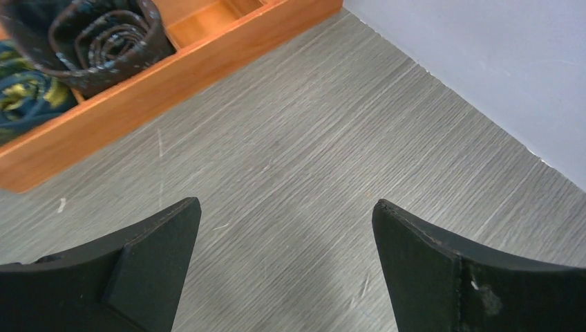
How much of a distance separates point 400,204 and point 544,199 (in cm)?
11.9

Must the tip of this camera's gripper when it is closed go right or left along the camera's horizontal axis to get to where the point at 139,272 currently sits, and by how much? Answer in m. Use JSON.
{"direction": "left", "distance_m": 0.043}

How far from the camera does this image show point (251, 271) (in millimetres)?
224

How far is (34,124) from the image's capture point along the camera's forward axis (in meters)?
0.213

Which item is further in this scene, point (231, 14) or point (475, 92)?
point (231, 14)

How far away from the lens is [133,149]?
26.2 cm

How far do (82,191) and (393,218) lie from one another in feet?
0.823

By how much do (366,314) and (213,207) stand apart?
141 millimetres

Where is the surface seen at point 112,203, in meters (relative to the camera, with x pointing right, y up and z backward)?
(-0.146, -0.028, -0.244)

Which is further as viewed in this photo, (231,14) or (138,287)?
(231,14)

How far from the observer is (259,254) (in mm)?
229

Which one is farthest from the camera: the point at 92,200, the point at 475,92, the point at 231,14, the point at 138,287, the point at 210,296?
the point at 231,14

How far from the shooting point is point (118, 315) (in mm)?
80

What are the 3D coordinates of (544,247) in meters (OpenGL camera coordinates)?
(0.197, -0.060, -0.228)

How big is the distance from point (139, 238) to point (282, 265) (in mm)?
149

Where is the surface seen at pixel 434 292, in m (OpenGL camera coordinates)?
(0.042, -0.036, -0.087)

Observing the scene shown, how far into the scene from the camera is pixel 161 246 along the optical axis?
0.349ft

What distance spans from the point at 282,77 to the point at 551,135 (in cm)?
24.0

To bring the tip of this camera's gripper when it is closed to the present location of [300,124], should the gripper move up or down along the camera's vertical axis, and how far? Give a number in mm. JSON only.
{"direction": "up", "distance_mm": 59}

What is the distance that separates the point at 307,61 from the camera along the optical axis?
29.6cm

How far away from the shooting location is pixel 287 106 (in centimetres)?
27.7

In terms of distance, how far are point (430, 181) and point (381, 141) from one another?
0.174ft

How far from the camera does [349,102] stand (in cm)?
27.8

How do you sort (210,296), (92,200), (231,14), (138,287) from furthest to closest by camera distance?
(231,14)
(92,200)
(210,296)
(138,287)

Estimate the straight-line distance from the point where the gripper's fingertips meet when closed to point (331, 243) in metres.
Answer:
0.097

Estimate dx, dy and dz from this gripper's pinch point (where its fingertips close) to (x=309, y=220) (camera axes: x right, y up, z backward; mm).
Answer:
(19, -22, -89)

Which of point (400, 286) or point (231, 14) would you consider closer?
point (400, 286)
